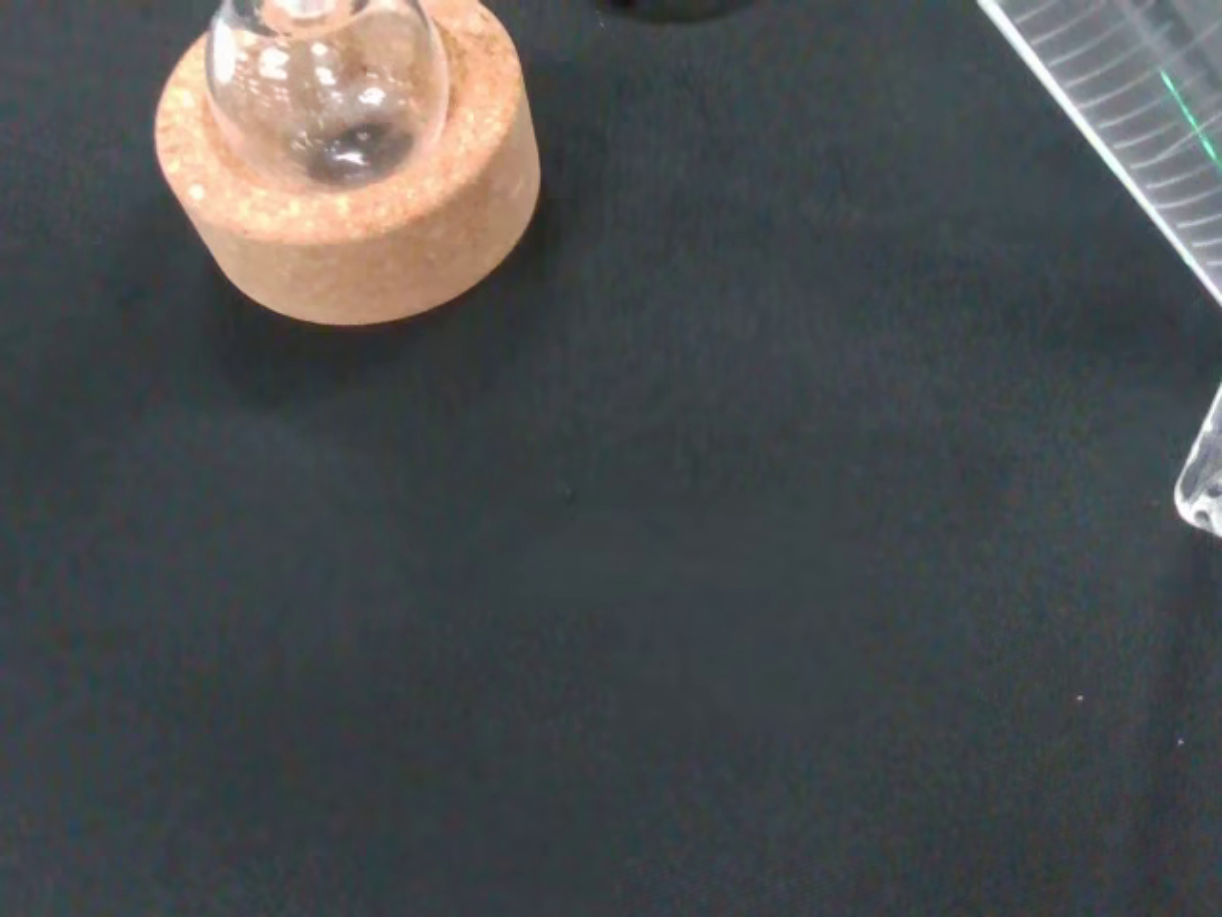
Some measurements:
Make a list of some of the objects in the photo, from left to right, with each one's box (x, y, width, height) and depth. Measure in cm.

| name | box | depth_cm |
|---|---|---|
| round cork stand | [157, 0, 383, 325] | 23.9 |
| round glass flask | [206, 0, 243, 191] | 23.0 |

